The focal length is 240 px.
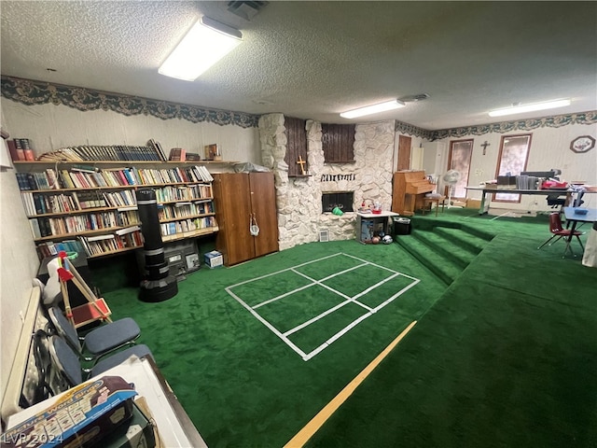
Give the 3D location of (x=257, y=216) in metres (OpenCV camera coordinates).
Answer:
(-0.78, -0.15, 4.57)

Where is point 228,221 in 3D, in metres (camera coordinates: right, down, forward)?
(-1.23, -0.04, 4.15)

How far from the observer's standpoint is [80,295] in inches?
104

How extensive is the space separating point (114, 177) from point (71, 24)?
1.91m

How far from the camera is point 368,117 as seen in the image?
511cm

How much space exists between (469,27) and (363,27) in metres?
0.86

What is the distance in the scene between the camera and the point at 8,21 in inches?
65.3

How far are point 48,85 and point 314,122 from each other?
4148mm

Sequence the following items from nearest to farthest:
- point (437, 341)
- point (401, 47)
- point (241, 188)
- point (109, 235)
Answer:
point (437, 341)
point (401, 47)
point (109, 235)
point (241, 188)

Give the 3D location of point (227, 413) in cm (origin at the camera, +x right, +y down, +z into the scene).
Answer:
(-50, 134, 169)

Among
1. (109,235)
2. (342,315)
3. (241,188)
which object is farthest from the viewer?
(241,188)

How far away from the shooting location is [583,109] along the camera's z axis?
519 cm

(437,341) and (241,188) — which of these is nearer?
(437,341)

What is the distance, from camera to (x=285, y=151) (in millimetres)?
4895

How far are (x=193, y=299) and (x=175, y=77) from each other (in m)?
2.65

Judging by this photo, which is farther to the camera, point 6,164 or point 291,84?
point 291,84

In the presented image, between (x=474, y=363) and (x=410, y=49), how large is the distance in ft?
8.60

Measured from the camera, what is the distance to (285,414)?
5.46ft

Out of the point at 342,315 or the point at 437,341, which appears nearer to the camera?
the point at 437,341

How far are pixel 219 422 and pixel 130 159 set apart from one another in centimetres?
341

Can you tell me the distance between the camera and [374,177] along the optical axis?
5945mm

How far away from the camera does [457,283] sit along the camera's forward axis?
256cm

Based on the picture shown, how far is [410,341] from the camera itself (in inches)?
70.6
